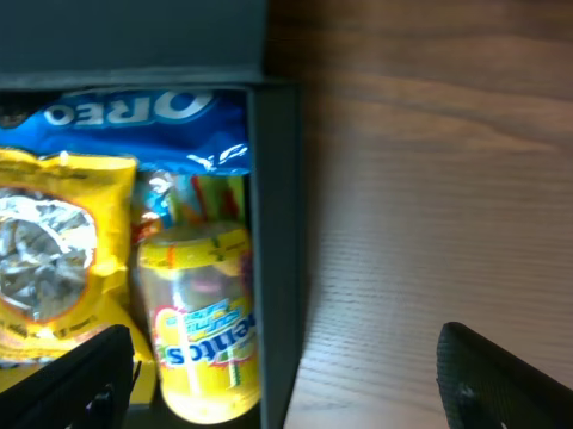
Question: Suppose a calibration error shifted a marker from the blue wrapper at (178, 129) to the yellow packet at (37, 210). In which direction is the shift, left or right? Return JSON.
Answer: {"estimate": "left"}

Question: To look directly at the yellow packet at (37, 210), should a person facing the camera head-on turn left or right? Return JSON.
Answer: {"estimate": "right"}

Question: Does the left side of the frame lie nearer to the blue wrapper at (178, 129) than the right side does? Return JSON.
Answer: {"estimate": "yes"}

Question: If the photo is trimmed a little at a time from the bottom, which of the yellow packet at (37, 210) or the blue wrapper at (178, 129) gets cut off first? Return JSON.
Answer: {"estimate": "the yellow packet"}

